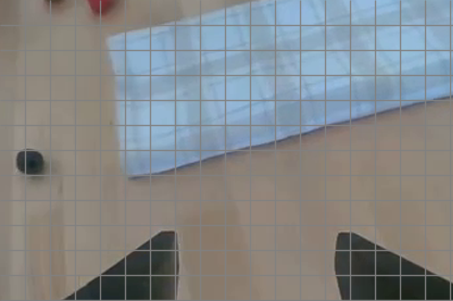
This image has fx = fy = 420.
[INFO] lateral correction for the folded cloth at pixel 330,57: Right.
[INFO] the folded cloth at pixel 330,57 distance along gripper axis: 286 mm.
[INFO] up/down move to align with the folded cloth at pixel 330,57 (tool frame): Up 32 mm.
